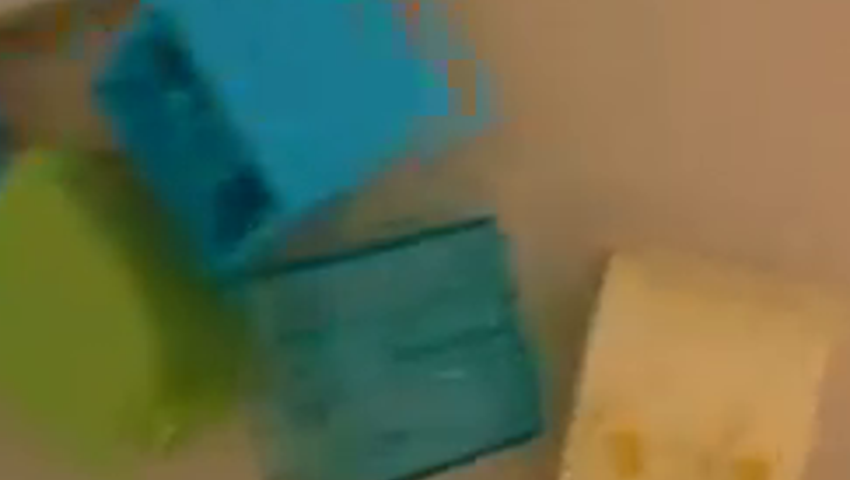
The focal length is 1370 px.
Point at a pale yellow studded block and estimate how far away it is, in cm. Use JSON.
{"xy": [708, 359], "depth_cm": 18.4}
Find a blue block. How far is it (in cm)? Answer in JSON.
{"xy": [397, 359], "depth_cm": 18.9}
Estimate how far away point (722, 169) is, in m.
0.196
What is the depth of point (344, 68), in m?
0.178
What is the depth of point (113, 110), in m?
0.186
